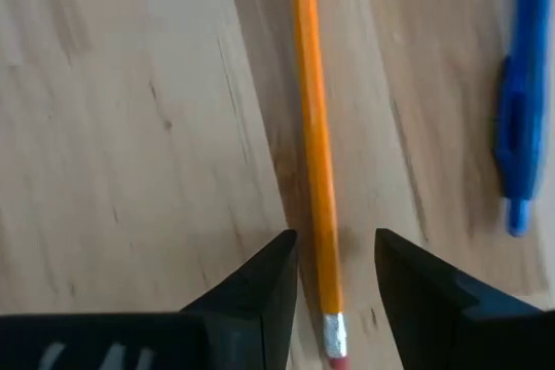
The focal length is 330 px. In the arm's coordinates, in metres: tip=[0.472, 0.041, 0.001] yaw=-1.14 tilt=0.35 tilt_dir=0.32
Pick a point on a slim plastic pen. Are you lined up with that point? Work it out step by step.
Slim plastic pen: at (517, 113)
Going straight down, the gripper lands at: (340, 243)
Error right in the image ≈ 0.059 m
Error up in the image ≈ 0.043 m
Image right, in the arm's axes = (cos(yaw), sin(yaw)) = (cos(-1.14), sin(-1.14)) = (0.418, -0.909)
Image up, in the arm's axes = (-sin(yaw), cos(yaw)) = (0.909, 0.418)
Move = error right * image right + error up * image up = 0.059 * (0.418, -0.909) + 0.043 * (0.909, 0.418) = (0.064, -0.036) m
Target = tip + move = (0.472, 0.041) + (0.064, -0.036) = (0.536, 0.005) m
Length of the move = sqrt(0.064^2 + (-0.036)^2) = 0.073 m
Lined up (within 0.02 m)? 0.073 >= 0.02, so no
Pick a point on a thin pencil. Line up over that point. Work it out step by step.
Thin pencil: at (316, 185)
Going straight down, the gripper lands at: (340, 243)
Error right in the image ≈ -0.008 m
Error up in the image ≈ 0.019 m
Image right, in the arm's axes = (cos(yaw), sin(yaw)) = (cos(-1.14), sin(-1.14)) = (0.418, -0.909)
Image up, in the arm's axes = (-sin(yaw), cos(yaw)) = (0.909, 0.418)
Move = error right * image right + error up * image up = -0.008 * (0.418, -0.909) + 0.019 * (0.909, 0.418) = (0.014, 0.015) m
Target = tip + move = (0.472, 0.041) + (0.014, 0.015) = (0.486, 0.056) m
Length of the move = sqrt(0.014^2 + 0.015^2) = 0.021 m
Already lined up (within 0.02 m)? 0.021 >= 0.02, so no
